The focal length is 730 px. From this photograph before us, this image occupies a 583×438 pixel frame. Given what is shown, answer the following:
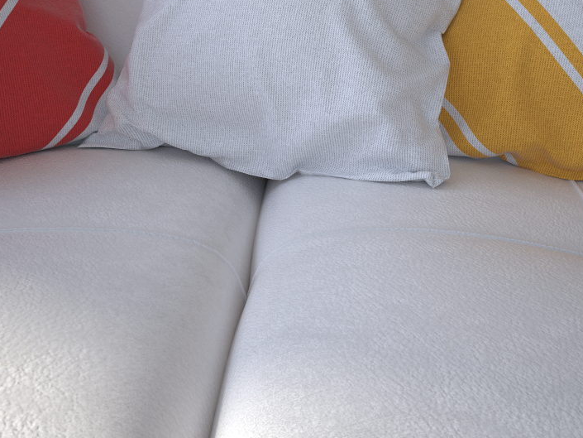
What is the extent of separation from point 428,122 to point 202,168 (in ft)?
1.02

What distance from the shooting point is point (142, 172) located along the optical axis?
3.16 ft

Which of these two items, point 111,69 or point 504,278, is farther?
point 111,69

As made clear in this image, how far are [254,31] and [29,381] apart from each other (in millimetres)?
558

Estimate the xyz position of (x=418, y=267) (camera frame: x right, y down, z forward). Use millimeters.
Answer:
(120, 45, 689)

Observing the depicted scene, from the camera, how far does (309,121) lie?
93cm

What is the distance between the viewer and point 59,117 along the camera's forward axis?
1.02 m

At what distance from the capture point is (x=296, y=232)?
823 millimetres

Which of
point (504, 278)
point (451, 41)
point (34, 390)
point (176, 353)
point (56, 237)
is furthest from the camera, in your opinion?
point (451, 41)

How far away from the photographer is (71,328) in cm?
60

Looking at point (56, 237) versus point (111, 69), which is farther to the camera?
point (111, 69)

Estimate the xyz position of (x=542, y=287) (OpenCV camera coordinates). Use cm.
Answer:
(23, 6, 65)

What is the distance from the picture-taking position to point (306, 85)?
92 cm

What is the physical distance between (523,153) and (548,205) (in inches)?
4.0

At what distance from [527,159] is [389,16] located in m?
0.26

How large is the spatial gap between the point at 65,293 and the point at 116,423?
183 mm

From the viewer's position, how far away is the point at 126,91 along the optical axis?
1.02m

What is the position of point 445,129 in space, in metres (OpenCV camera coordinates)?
(0.21, -0.12, 0.99)

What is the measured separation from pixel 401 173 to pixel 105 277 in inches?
15.5

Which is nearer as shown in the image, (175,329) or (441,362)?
(441,362)

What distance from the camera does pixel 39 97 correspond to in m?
1.00

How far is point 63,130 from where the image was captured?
103cm

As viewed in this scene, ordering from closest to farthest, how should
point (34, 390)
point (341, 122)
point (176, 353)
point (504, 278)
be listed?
point (34, 390) < point (176, 353) < point (504, 278) < point (341, 122)
